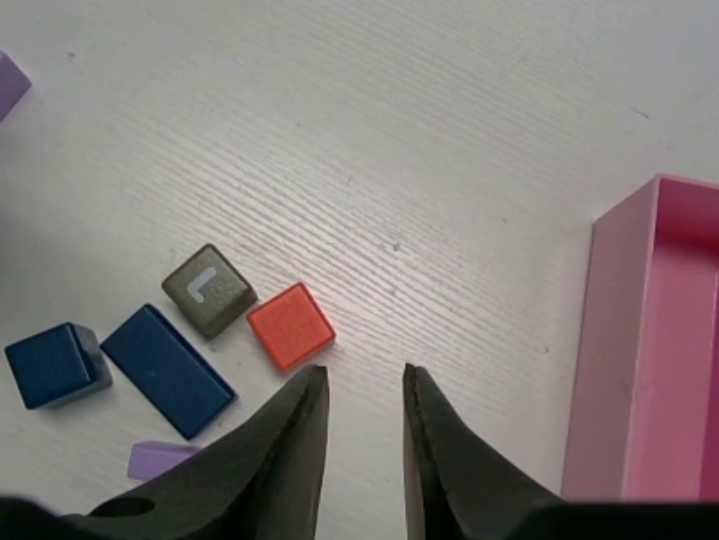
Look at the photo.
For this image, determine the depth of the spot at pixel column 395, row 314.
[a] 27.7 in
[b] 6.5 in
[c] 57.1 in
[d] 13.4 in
d
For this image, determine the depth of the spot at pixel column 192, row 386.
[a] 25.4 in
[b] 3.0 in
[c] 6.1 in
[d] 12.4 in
d
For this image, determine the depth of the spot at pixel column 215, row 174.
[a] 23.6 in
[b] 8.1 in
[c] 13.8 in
c
